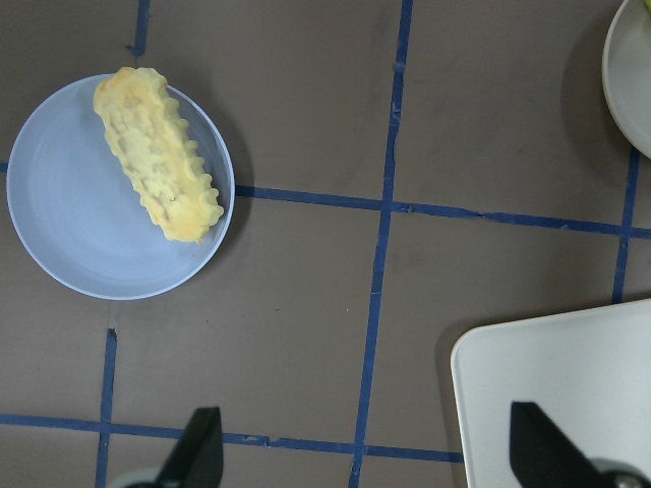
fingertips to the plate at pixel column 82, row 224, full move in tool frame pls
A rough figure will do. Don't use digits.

two hundred thirty-nine millimetres to the left; forty-five millimetres up; two hundred eighty-three millimetres forward

